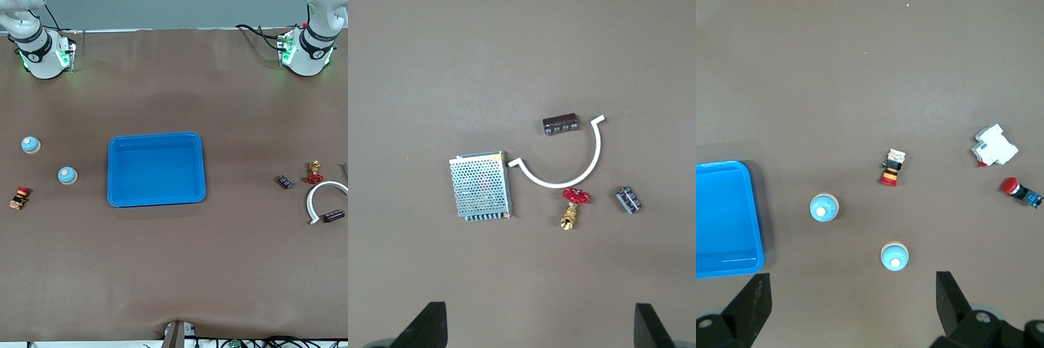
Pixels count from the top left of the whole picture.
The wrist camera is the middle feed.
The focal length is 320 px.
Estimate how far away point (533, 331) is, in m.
0.680
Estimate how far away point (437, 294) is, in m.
0.680
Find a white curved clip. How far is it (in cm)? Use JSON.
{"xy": [596, 151], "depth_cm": 59.6}
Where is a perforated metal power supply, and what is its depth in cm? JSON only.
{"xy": [481, 188], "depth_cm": 60.4}
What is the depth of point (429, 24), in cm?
59.3
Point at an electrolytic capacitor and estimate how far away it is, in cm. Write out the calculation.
Position in the image: (561, 123)
Edge pixels: (544, 127), (578, 121)
Span in pixels = √((578 - 544)² + (127 - 121)²) = 35 px
Real span ≈ 6.5 cm
Distance = focal length × real span / span in pixels = 320 × 6.5 / 35 = 59.4 cm
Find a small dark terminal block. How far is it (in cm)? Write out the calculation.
Position in the image: (627, 198)
Edge pixels: (620, 188), (635, 211)
Span in pixels = √((635 - 620)² + (211 - 188)²) = 27 px
Real span ≈ 5.2 cm
Distance = focal length × real span / span in pixels = 320 × 5.2 / 27 = 61.6 cm
